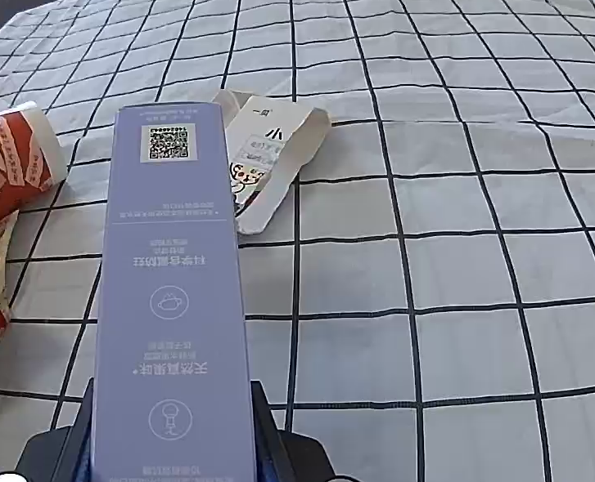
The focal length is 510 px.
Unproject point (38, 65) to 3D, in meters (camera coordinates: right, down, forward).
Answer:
(-0.234, -0.171, 0.406)

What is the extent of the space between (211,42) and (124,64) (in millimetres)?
73

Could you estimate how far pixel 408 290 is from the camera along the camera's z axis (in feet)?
0.666

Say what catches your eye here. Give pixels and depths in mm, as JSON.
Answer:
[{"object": "purple box", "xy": [170, 343], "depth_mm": 98}, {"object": "table", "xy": [543, 294], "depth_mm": 194}]

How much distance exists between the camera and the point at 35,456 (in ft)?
0.260

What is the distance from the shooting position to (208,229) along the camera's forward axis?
0.116 m

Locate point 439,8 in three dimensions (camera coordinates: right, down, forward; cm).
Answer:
(12.6, -19.0, 37.5)

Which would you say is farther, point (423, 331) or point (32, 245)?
point (32, 245)

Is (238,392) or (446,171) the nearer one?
(238,392)

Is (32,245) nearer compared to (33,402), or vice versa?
(33,402)

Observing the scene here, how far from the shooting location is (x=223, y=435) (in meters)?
0.090

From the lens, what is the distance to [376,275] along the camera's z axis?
0.209 meters

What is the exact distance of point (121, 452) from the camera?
3.30 inches

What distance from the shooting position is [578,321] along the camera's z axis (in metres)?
0.184

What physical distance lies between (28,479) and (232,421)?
0.040 m

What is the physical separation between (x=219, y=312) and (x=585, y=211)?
7.92 inches

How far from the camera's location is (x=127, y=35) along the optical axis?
418mm

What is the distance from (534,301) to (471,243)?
39 millimetres
